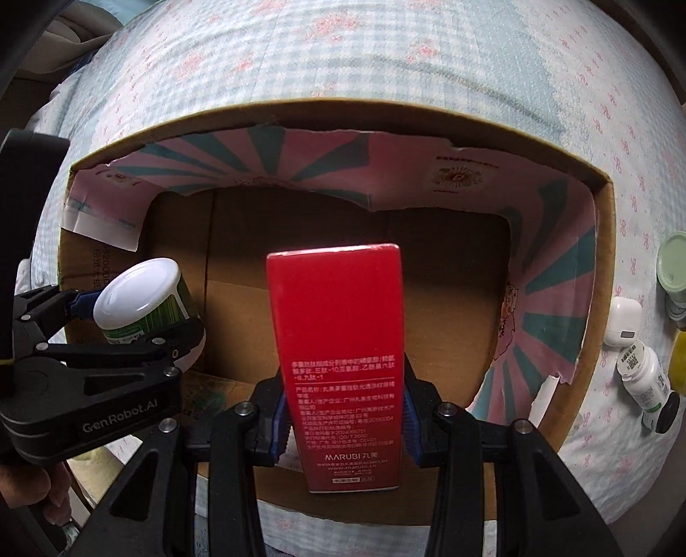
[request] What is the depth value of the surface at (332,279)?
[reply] 7.7 cm
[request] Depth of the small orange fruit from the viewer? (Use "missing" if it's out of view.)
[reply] missing
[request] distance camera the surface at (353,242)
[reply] 16.5 cm
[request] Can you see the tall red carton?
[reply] yes
